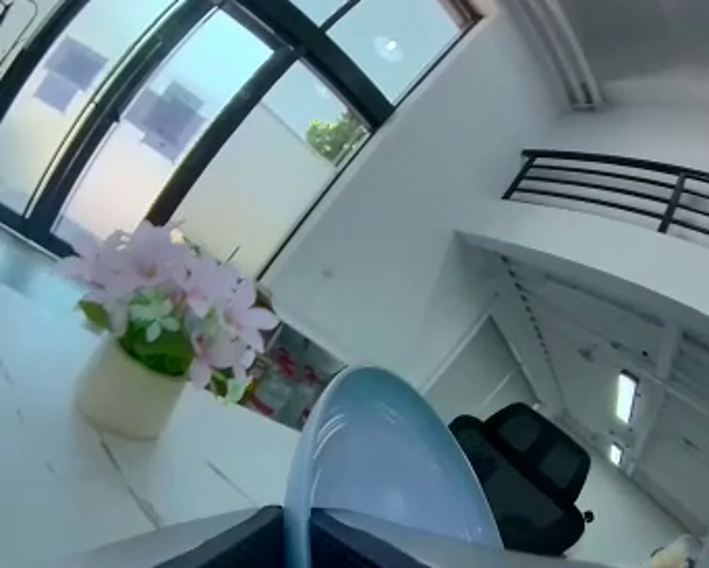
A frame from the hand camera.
**Question:** Estimate the camera's range to pixel [166, 270]. Use meters.
**Answer:** 0.22 m.

**Question:** What distance is there between pixel [479, 135] and pixel [166, 270] in meters?
**Answer:** 3.41 m.

**Question:** Next, the distance between pixel [459, 173] and pixel [332, 309]. Use meters.
**Answer:** 1.74 m.

**Question:** What depth would a depth sensor at the camera report for pixel [305, 125] in meters?
**Answer:** 2.52 m.

**Question:** What distance is there between pixel [378, 278] and pixel [305, 125] in meters?
**Answer:** 1.43 m.

**Question:** Checking: how far is pixel [332, 309] from my camera right now in meters?
**Answer:** 2.70 m.

